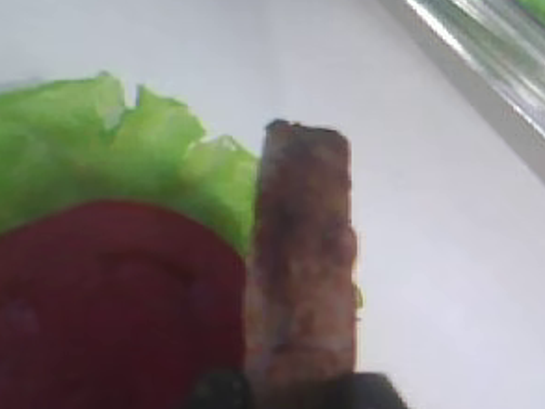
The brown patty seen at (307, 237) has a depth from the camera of 12 centimeters.
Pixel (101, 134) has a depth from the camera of 20 centimeters.
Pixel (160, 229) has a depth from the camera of 20 centimeters.
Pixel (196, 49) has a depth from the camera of 23 centimeters.
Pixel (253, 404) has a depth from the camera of 11 centimeters.
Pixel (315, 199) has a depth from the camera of 13 centimeters.
